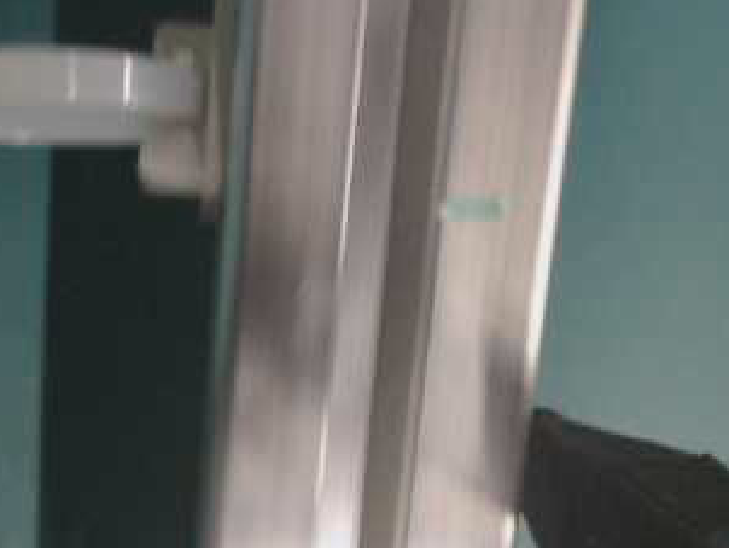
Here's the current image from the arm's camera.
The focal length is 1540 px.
Could you estimate how far the rail at [413, 85] is from the camera?

Around 136 millimeters

Which of the spot at pixel [49, 360] and the spot at pixel [261, 515] is the camera farther from?

The spot at pixel [49, 360]

the depth at the spot at pixel [208, 66]?

Around 141 millimeters

Camera-wise, the spot at pixel [696, 47] or the spot at pixel [385, 298], which is closer?

The spot at pixel [385, 298]

Checking: how far is the spot at pixel [418, 380] from my camera right now?

Around 141 millimeters

For this image, determine the depth of the spot at pixel [508, 223].

Around 138 millimeters

